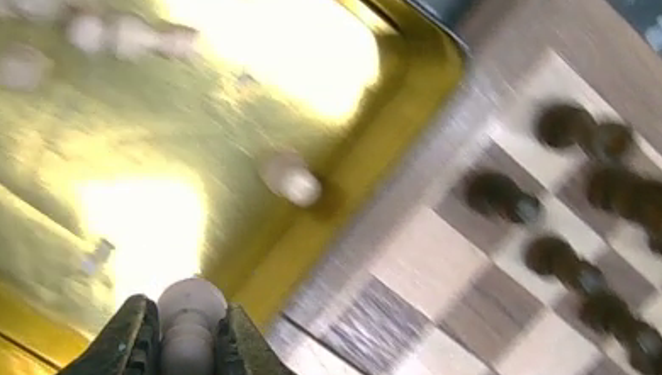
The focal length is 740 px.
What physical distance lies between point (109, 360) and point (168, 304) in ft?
0.131

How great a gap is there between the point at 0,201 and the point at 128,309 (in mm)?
131

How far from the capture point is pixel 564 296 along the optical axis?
0.276m

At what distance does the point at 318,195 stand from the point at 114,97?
0.249ft

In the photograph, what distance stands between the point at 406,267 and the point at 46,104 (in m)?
0.132

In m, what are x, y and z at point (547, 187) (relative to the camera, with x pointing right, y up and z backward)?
(0.071, 0.000, -0.263)

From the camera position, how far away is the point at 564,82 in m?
0.255

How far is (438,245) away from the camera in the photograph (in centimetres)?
25.8

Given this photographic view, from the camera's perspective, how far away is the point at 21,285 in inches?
9.60

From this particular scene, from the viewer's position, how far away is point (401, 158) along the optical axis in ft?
0.725

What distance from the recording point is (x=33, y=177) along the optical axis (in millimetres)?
236

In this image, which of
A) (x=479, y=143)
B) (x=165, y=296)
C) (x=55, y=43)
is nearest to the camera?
(x=165, y=296)

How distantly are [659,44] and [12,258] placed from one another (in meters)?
0.243

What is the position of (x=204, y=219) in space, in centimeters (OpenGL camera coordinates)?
(-4.5, -1.1, -25.6)

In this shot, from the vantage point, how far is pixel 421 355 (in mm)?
267

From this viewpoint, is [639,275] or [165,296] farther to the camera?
[639,275]

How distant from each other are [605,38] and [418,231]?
0.084 m

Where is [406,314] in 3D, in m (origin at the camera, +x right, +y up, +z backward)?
(0.025, -0.044, -0.261)

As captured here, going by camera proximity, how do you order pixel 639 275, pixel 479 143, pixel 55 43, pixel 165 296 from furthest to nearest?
pixel 639 275
pixel 479 143
pixel 55 43
pixel 165 296

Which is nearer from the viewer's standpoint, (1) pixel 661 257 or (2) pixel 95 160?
(2) pixel 95 160

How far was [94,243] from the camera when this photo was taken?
247 millimetres

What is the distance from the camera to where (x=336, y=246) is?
0.248m

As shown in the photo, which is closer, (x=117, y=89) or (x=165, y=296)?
(x=165, y=296)
